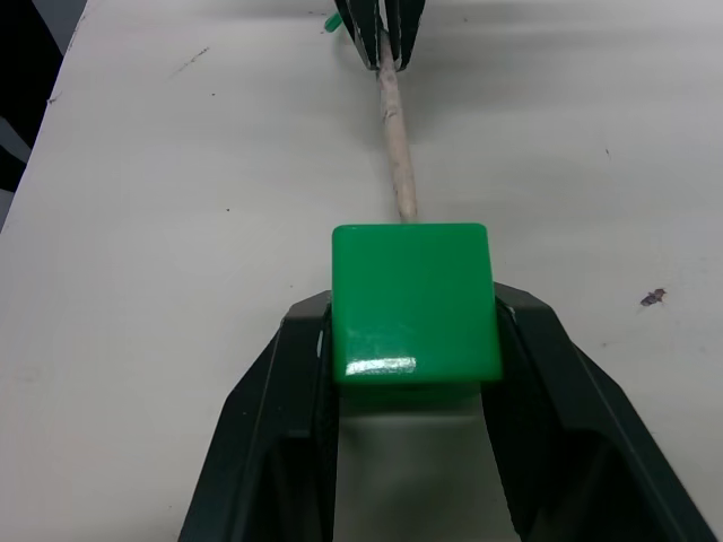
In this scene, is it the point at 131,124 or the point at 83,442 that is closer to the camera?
the point at 83,442

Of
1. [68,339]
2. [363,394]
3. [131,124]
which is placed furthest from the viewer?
[131,124]

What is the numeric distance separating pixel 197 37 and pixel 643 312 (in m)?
0.17

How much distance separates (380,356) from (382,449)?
28 mm

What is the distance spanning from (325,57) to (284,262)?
81 millimetres

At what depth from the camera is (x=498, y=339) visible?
2.90 inches

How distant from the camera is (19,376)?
9.7 centimetres

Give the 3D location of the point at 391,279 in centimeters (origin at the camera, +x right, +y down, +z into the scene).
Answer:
(0.5, 0.2, 7.7)

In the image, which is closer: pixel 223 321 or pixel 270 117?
pixel 223 321

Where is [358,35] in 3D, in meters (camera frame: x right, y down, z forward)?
(-0.001, -0.055, 0.104)

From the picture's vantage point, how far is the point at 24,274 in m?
0.11

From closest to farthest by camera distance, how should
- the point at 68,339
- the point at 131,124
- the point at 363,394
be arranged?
the point at 363,394
the point at 68,339
the point at 131,124

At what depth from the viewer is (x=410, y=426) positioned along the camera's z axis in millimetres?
90

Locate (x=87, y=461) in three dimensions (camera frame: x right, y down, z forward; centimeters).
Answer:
(-5.6, 4.0, 8.9)

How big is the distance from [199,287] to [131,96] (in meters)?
0.08

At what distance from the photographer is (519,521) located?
0.227 ft

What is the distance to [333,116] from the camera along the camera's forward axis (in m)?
0.14

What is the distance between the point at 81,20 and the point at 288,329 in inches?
6.31

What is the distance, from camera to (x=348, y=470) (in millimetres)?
86

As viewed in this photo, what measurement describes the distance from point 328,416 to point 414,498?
30mm

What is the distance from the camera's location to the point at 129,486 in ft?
0.29

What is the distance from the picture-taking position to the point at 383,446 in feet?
0.29
